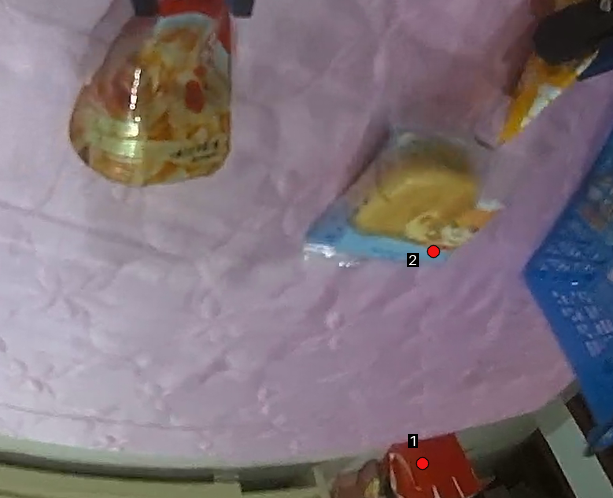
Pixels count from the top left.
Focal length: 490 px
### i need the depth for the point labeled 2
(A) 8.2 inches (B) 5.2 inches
A

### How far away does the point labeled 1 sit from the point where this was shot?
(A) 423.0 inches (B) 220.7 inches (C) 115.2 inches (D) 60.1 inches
D

